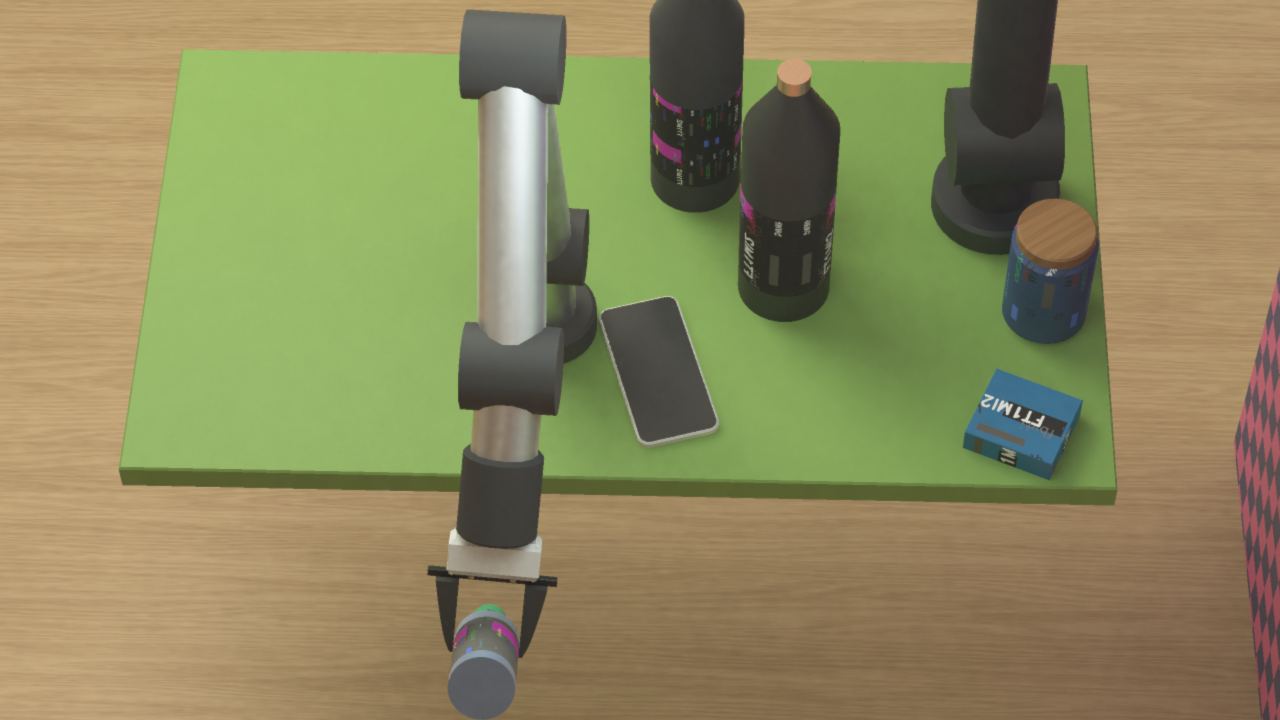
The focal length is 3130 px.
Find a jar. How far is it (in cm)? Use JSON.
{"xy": [1050, 271], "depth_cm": 286.2}
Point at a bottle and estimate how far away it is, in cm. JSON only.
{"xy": [788, 198], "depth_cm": 281.8}
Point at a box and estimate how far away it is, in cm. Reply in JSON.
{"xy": [1022, 424], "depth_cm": 286.8}
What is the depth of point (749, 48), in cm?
407.7
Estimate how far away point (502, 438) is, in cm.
250.5
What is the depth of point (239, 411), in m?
2.916
